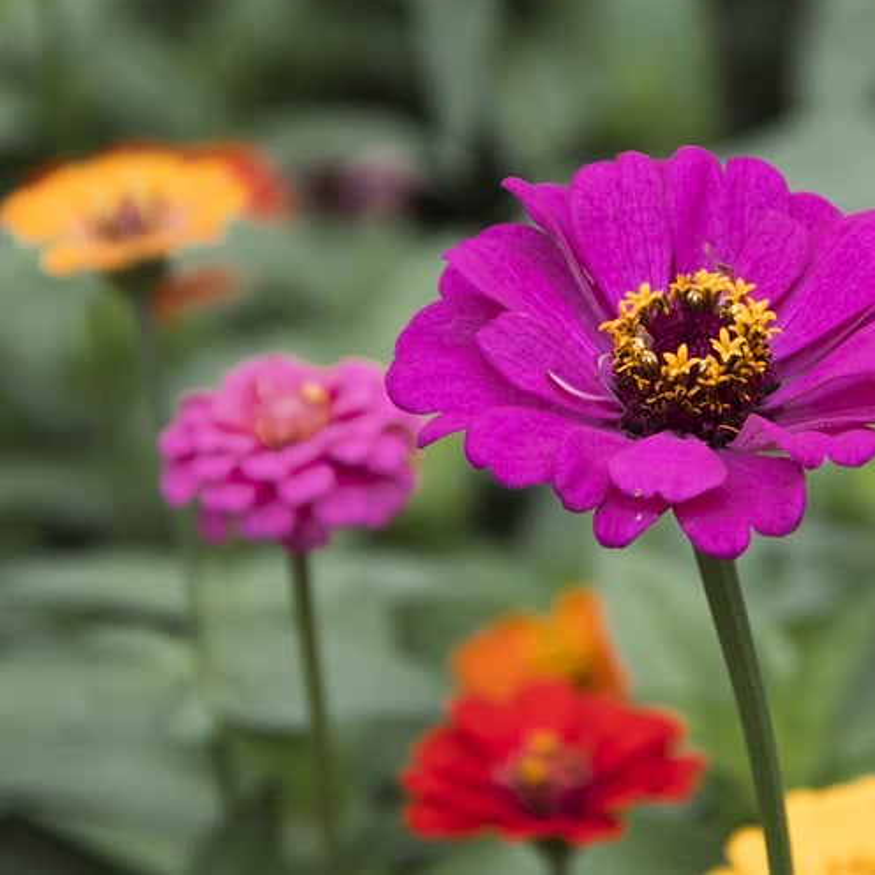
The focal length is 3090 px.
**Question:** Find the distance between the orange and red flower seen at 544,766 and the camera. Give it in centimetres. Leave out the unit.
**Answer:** 49.6

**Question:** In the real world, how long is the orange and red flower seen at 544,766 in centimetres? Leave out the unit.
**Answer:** 4.8

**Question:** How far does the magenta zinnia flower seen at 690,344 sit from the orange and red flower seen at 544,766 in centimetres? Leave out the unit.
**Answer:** 10.2

